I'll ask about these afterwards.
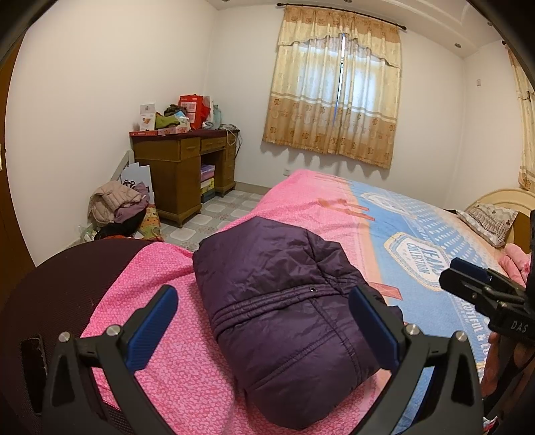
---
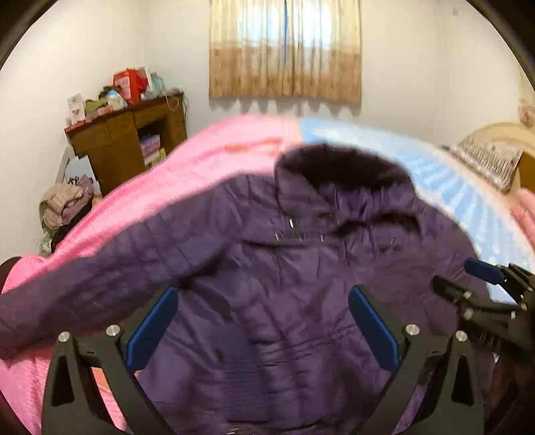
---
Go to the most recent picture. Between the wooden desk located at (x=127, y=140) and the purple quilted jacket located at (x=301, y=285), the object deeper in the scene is the wooden desk.
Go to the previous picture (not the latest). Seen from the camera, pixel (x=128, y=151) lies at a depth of 5 feet.
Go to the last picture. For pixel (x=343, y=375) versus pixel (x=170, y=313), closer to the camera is pixel (x=170, y=313).
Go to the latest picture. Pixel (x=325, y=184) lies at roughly 1 foot from the camera.
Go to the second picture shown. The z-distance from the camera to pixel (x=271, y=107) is 6 feet.
